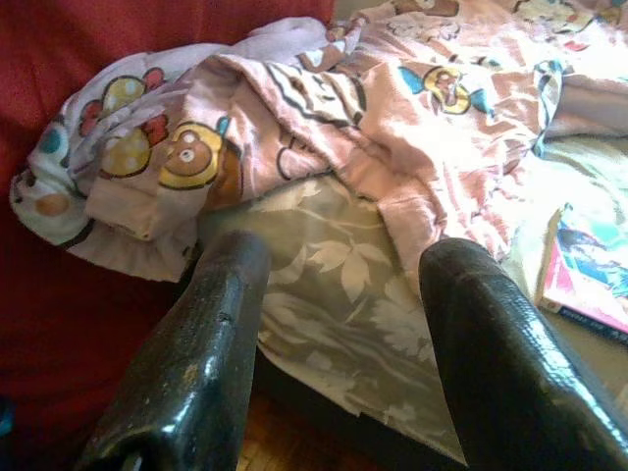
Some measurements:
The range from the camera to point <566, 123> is 558 mm.
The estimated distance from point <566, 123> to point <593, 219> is 200 mm.
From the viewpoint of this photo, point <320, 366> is 488 mm away.
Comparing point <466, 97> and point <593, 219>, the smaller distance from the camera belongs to point <593, 219>.
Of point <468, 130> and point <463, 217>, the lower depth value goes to point <463, 217>.
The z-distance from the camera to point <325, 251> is 404 mm.
